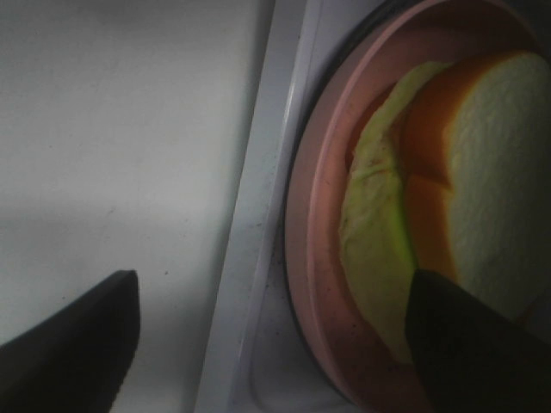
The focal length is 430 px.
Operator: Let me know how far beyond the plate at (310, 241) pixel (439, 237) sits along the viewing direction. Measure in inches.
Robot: That's about 1.2 inches.
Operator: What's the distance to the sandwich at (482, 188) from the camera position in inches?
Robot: Around 7.7 inches.
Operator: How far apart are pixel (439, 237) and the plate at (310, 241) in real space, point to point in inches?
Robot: About 2.6 inches.
